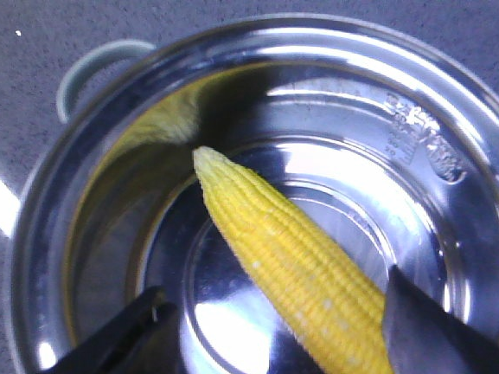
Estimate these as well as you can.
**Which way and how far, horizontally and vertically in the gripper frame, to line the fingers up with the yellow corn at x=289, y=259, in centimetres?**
Right by 0.7 centimetres; down by 3.6 centimetres

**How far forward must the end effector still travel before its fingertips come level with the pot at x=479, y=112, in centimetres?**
9.9 centimetres

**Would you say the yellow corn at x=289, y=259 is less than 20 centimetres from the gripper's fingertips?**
Yep

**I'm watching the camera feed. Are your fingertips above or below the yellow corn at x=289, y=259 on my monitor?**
Below

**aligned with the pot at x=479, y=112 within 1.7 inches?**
Nope

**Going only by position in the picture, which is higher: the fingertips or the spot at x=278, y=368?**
The fingertips

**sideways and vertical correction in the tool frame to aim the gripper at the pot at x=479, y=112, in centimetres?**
Right by 9.2 centimetres; up by 3.8 centimetres

